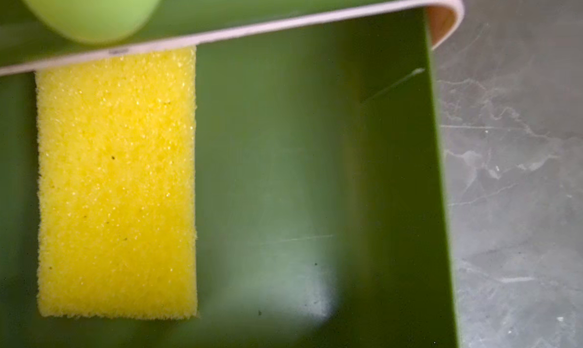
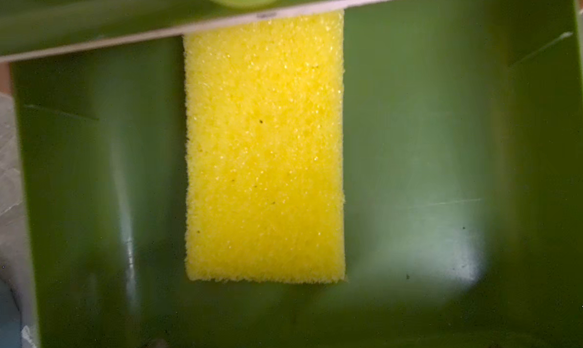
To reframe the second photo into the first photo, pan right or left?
Right.
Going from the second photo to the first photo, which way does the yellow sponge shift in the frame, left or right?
Left.
